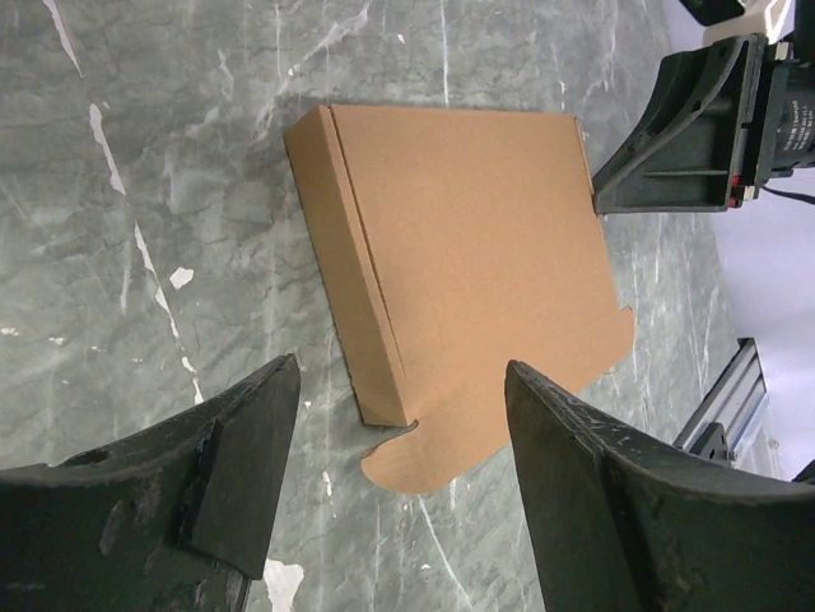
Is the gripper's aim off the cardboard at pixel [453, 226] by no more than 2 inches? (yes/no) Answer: yes
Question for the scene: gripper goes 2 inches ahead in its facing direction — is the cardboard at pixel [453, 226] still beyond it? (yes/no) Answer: yes
